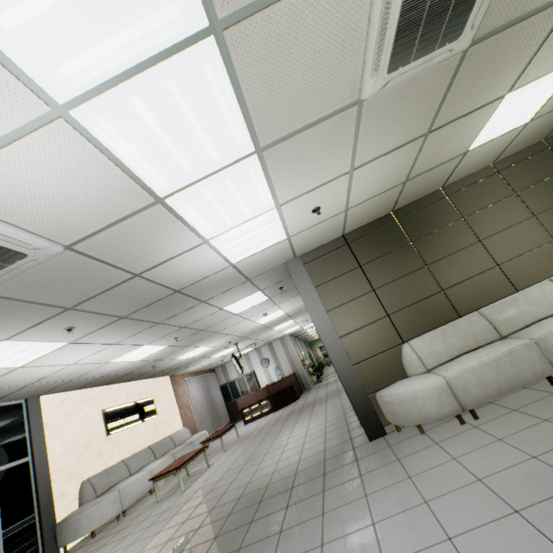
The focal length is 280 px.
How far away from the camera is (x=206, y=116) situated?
6.50 feet

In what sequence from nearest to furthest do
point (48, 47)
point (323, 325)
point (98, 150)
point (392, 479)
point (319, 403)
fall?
point (48, 47)
point (98, 150)
point (392, 479)
point (323, 325)
point (319, 403)

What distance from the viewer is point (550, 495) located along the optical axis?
1.93 metres

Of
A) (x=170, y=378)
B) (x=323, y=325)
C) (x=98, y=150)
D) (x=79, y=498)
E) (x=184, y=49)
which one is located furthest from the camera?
(x=170, y=378)

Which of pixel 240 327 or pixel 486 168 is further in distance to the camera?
pixel 240 327

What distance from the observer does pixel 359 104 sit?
249 centimetres

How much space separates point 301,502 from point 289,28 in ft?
15.2

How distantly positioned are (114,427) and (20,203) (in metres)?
8.60

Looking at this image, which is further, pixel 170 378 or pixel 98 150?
pixel 170 378

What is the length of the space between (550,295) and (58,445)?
34.2 ft

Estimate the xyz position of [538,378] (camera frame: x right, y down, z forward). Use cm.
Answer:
(328, 128, 346)

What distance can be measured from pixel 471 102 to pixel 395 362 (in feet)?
12.1

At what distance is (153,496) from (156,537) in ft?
11.3

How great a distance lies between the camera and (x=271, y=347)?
55.2ft

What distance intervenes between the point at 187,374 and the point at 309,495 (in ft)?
38.0

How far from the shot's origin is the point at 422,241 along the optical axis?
16.4ft

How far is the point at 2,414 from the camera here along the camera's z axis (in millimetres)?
5922

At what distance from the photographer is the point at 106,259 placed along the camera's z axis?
299 cm

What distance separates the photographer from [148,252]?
3193mm

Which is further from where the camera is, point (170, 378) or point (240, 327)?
point (170, 378)

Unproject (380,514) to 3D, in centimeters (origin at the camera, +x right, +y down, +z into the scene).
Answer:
(95, 218, 254)

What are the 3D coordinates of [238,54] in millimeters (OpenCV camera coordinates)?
(-232, -1368, 1706)

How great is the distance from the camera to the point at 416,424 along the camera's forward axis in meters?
3.77
